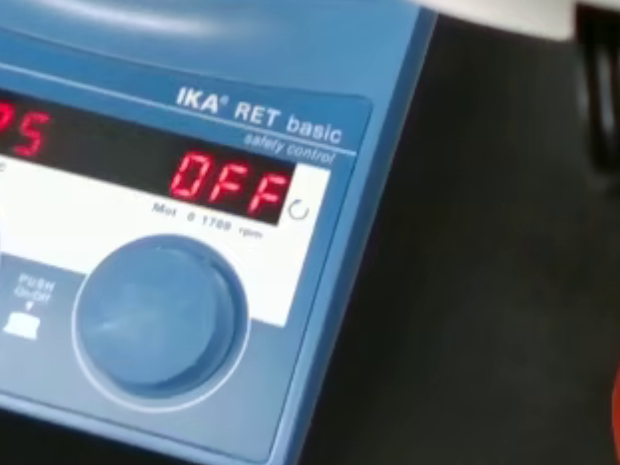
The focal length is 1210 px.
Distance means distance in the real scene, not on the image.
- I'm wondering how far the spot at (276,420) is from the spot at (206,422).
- 16 millimetres
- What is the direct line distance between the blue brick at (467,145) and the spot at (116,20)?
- There isn't a blue brick in this view.
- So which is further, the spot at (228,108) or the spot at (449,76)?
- the spot at (449,76)
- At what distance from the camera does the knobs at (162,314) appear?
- 281 millimetres
